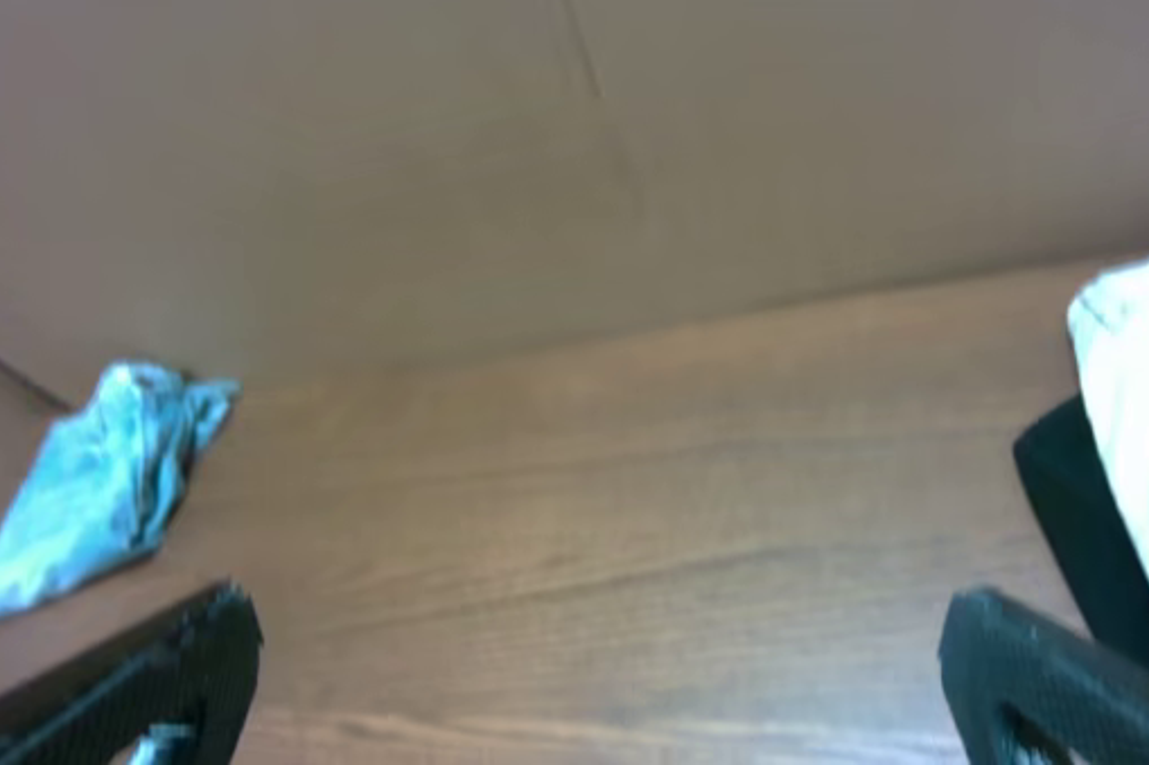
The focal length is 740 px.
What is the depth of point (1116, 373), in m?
0.49
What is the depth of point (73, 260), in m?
0.75
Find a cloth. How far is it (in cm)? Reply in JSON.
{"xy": [100, 490], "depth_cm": 73.3}
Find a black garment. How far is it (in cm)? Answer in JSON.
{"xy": [1059, 461], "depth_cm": 47.9}
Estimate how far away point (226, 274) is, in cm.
73.7
